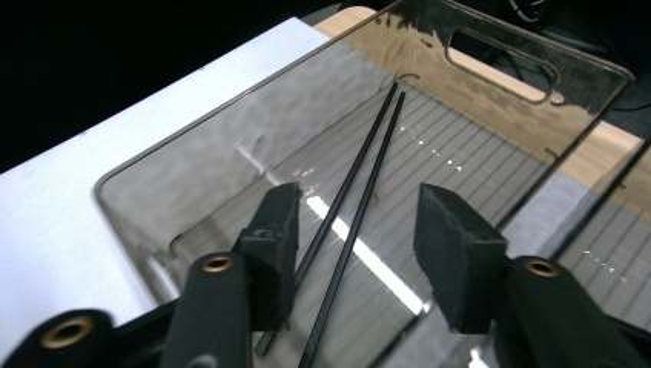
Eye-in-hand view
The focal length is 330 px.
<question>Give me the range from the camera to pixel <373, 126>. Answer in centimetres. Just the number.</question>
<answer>27.3</answer>
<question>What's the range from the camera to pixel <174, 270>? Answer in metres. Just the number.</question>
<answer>0.207</answer>
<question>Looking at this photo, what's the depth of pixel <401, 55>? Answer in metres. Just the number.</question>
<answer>0.294</answer>
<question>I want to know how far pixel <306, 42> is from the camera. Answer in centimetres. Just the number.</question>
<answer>35.2</answer>
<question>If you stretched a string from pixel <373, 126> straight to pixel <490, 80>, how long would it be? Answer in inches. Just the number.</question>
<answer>3.7</answer>
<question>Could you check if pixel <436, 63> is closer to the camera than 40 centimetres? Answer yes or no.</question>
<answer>Yes.</answer>
